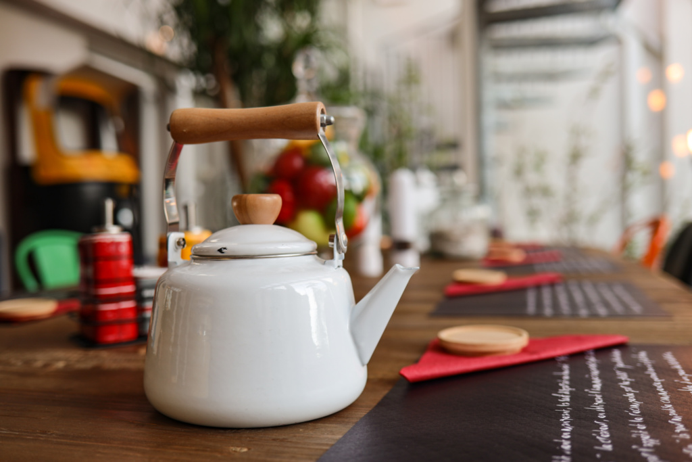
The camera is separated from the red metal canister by 76.3 cm.
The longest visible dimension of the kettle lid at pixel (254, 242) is 9.4 cm.
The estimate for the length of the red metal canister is 15.2 cm.
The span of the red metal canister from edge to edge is 5.8 cm.
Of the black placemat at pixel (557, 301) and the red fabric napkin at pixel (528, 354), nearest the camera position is the red fabric napkin.
